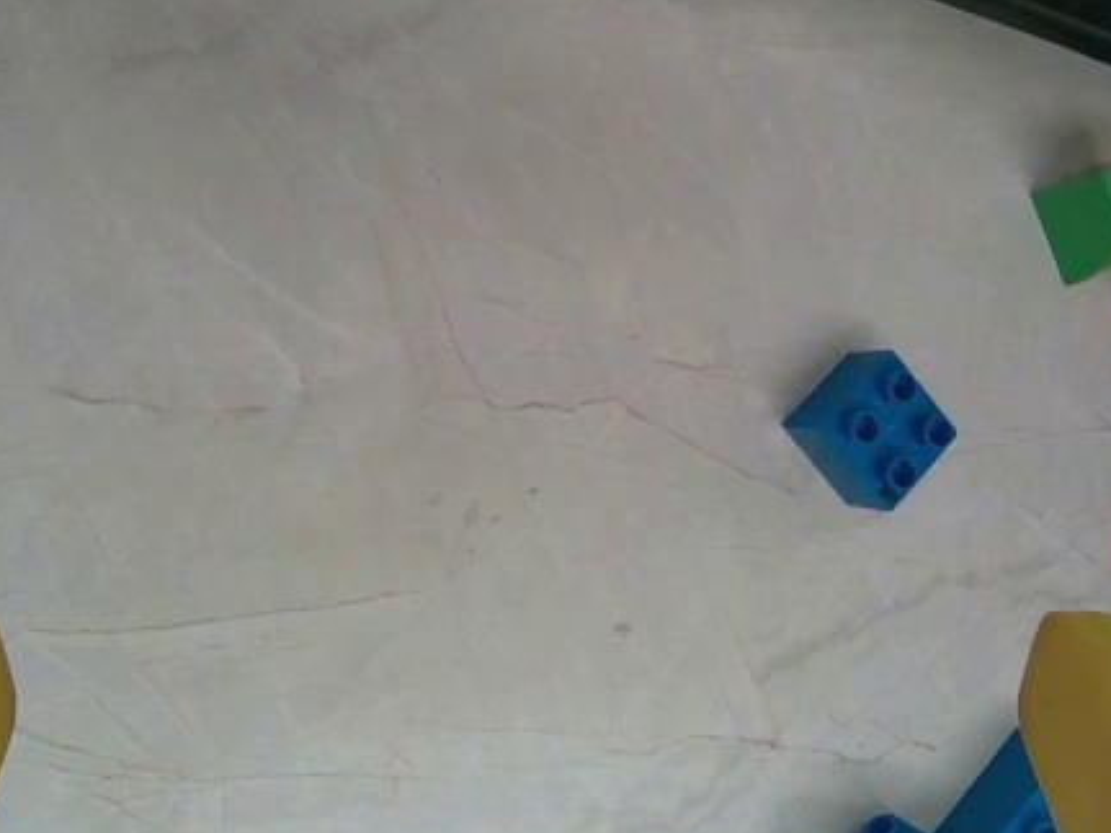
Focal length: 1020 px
Prompt: Which side of the green lego at (1109, 215) is the midpoint between the green lego at (1109, 215) and the blue lego at (869, 429), left or right?
A) right B) left
Response: B

Prompt: If the image is covered over from the top downward, is the blue lego at (869, 429) hidden before the green lego at (1109, 215)?
A) no B) yes
Response: A

Prompt: Is it wrong to say the green lego at (1109, 215) isn't to the left of the blue lego at (869, 429)?
A) no B) yes
Response: A

